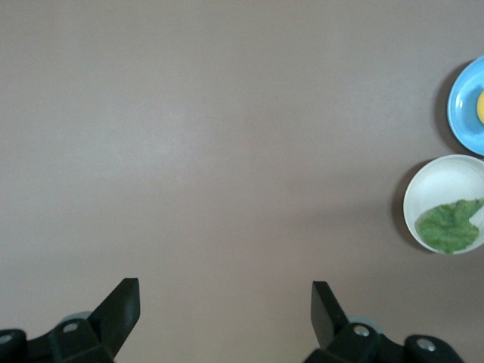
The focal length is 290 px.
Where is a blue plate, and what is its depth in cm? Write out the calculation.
Location: (466, 125)
Endpoints: (465, 67), (465, 147)
Size in the image = 147 − 67 = 80 px
Actual size ≈ 15.0 cm
Depth = focal length × actual size ÷ size in the image = 290 × 15.0 ÷ 80 = 54.4 cm
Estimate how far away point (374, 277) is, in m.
0.62
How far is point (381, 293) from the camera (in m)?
0.62
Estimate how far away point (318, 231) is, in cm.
61.1
